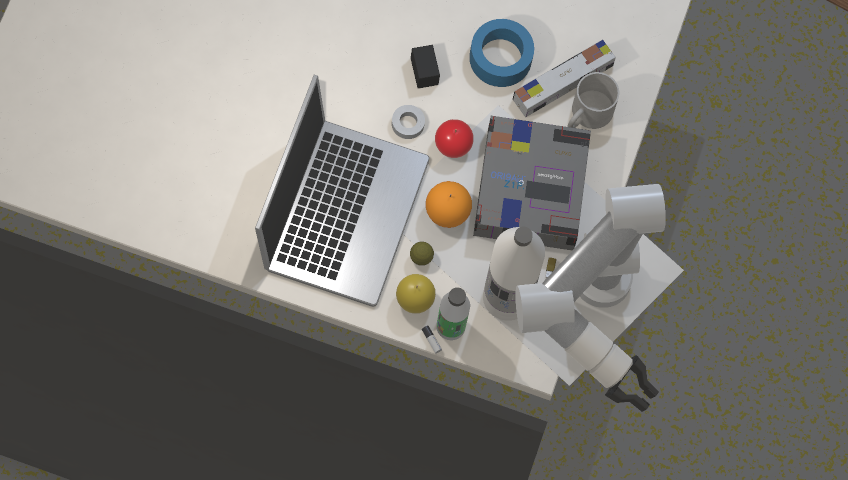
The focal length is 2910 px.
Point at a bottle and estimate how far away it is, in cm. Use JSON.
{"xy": [512, 270], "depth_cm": 492.4}
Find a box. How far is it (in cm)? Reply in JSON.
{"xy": [532, 180], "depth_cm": 517.8}
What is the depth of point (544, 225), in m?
5.149
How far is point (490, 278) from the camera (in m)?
5.029
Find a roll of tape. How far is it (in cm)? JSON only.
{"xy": [502, 33], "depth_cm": 531.5}
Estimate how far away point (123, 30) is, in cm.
530.1
